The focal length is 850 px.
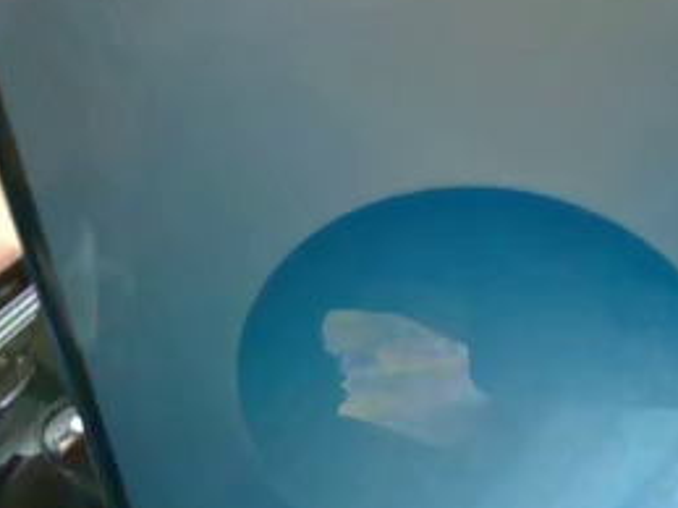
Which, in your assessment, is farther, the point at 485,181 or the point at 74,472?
the point at 74,472

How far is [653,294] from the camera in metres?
0.066

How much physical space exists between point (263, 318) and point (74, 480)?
1.746 feet

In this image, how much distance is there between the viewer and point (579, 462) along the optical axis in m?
0.075

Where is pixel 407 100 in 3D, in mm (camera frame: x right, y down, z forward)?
(5, -11, 63)

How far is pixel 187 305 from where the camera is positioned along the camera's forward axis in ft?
0.248

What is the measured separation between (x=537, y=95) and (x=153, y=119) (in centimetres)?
2.9

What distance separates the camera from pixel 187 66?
0.066 meters

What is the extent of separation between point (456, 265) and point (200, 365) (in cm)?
2.5

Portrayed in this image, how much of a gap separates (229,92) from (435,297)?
23 millimetres

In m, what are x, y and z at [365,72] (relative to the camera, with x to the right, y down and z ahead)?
(0.002, -0.013, 0.063)

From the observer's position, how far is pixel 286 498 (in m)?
0.084

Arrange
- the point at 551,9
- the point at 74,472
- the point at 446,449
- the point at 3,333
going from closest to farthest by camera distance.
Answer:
the point at 551,9 < the point at 446,449 < the point at 74,472 < the point at 3,333

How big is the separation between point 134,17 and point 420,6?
0.020 m

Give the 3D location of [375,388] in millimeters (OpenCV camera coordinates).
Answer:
(3, 12, 76)

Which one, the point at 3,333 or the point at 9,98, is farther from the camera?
the point at 3,333

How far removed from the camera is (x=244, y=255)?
0.072 meters

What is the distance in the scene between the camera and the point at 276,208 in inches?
2.74

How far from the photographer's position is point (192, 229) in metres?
0.072

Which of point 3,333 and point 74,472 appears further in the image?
point 3,333

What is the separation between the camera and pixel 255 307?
0.074 metres

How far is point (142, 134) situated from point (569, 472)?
0.153ft

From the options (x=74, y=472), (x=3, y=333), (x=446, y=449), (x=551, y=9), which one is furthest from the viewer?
(x=3, y=333)
